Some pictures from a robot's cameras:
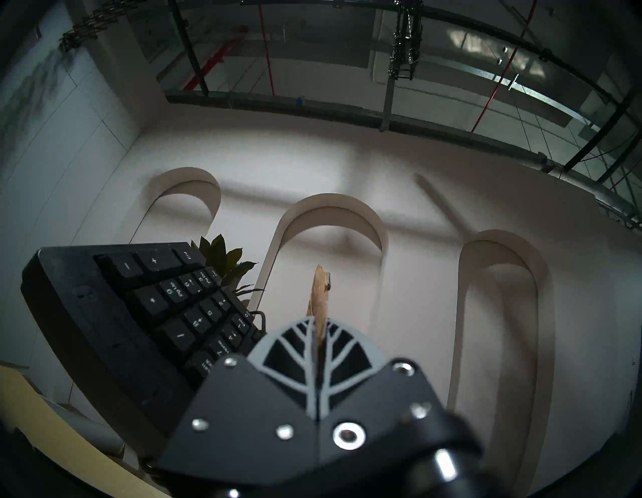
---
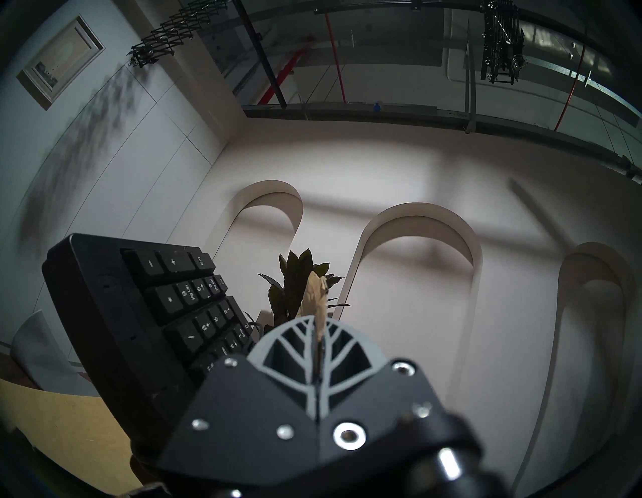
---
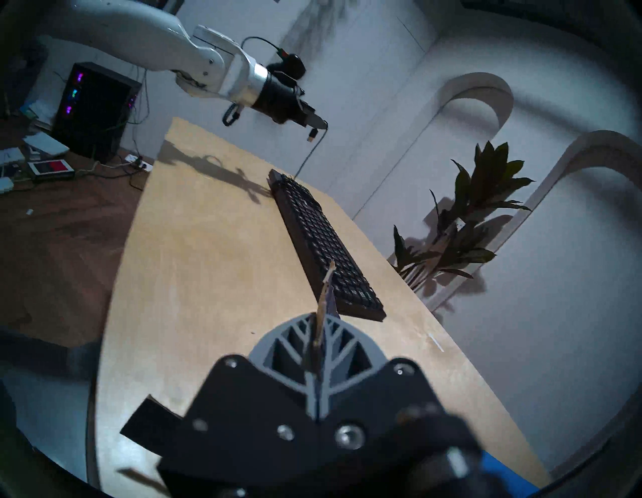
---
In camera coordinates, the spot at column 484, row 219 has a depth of 1.51 metres.
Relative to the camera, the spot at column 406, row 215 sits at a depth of 2.20 metres.
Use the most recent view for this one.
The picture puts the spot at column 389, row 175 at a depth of 2.48 metres.
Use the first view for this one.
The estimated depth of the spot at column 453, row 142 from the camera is 2.20 metres.
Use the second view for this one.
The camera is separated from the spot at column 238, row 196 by 2.28 metres.
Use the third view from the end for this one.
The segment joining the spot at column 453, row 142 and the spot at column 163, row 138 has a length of 2.82 metres.
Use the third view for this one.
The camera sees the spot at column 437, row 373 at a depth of 0.35 metres.
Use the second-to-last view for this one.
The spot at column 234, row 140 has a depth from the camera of 2.62 metres.
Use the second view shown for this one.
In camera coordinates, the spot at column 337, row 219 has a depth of 1.84 metres.
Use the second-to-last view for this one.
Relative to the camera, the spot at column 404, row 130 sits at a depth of 2.06 metres.
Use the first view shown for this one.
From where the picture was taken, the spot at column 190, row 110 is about 2.36 metres away.
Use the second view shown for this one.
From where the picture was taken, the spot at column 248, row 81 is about 3.62 metres away.
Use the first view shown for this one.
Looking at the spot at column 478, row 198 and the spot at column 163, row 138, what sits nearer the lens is the spot at column 478, row 198.
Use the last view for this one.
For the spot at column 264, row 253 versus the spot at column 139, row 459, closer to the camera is the spot at column 139, row 459.
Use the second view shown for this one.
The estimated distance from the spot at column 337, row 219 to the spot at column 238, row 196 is 1.04 metres.
